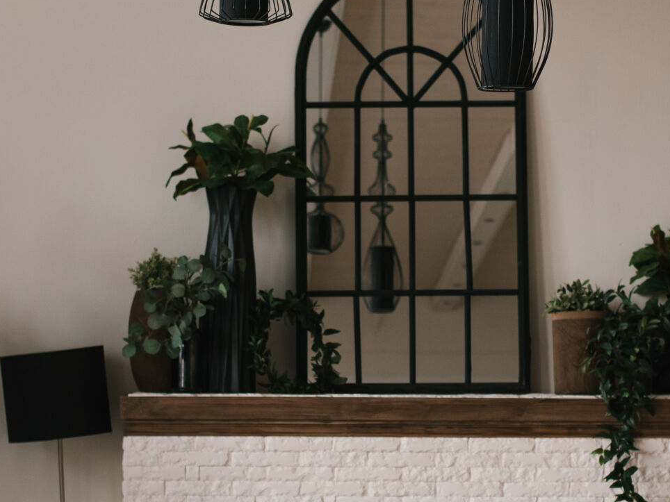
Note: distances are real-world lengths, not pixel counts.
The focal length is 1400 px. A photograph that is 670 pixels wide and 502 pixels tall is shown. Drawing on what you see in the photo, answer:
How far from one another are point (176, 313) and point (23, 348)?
0.66 m

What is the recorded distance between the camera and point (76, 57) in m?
4.80

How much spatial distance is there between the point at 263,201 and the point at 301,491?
1.03 metres

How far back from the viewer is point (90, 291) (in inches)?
185

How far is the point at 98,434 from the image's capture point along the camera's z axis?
4.52 meters

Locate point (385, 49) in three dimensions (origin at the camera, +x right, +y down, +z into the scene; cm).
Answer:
(17, -67, 475)

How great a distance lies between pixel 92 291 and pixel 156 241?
0.88ft

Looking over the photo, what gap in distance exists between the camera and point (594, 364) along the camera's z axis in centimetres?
423

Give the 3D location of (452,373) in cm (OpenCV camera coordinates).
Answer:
(39, 41, 460)

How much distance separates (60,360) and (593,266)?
1.75m

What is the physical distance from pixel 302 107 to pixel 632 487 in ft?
5.42

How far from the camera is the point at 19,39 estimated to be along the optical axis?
481 centimetres

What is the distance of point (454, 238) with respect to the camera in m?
4.67

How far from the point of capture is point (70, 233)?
474cm

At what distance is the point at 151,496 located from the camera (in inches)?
168

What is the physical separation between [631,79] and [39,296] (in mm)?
2100

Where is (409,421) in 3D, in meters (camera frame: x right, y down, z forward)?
(0.23, 0.52, 4.24)

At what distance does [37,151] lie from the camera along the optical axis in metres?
4.77
